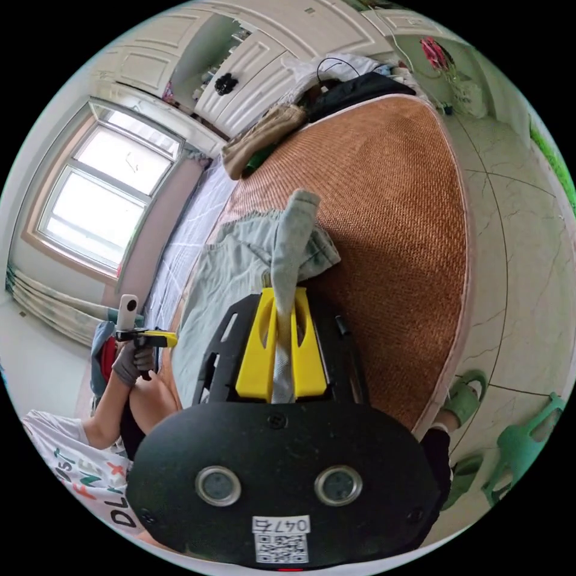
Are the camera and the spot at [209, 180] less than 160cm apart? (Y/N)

Y

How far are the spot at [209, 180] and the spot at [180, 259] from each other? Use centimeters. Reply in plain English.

Measured point to point, the spot at [209, 180] and the spot at [180, 259] are 76.8cm apart.

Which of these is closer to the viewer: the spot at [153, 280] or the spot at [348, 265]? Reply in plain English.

The nearer to the camera, of the spot at [153, 280] and the spot at [348, 265], is the spot at [348, 265].

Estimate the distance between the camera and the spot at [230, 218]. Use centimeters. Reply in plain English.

The camera sees the spot at [230, 218] at a depth of 39.9cm.

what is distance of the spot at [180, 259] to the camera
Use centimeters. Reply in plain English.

In this image, the depth of the spot at [180, 259] is roughly 69.2cm.

